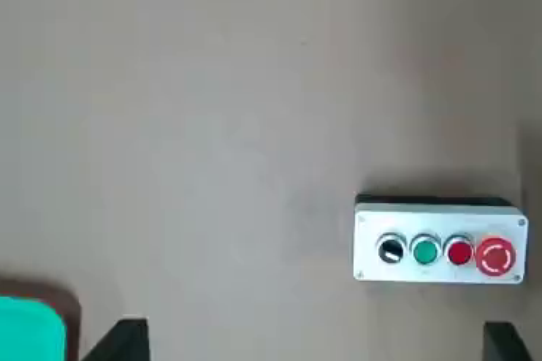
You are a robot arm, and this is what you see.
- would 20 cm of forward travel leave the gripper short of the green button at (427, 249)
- yep
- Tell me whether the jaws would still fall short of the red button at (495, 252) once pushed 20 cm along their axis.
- yep
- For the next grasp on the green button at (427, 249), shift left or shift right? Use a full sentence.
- To line up with the green button at (427, 249), the gripper must shift right.
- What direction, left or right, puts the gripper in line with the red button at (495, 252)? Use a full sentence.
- The side of the gripper that the red button at (495, 252) is on is the right.
